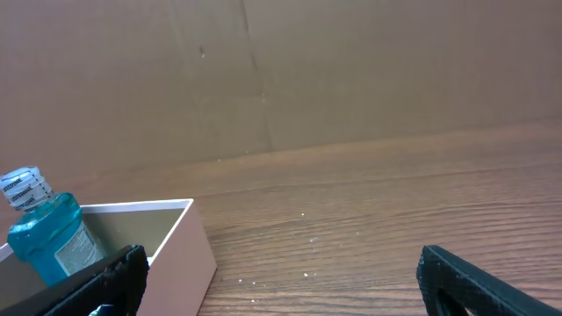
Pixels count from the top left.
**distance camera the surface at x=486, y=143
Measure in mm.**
513

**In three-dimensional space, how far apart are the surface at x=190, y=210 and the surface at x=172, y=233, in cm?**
4.1

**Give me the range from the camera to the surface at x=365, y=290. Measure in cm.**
29.0

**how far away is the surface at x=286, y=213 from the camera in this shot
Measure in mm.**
430

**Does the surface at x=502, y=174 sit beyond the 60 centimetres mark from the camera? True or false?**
false

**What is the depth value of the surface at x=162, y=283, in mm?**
241

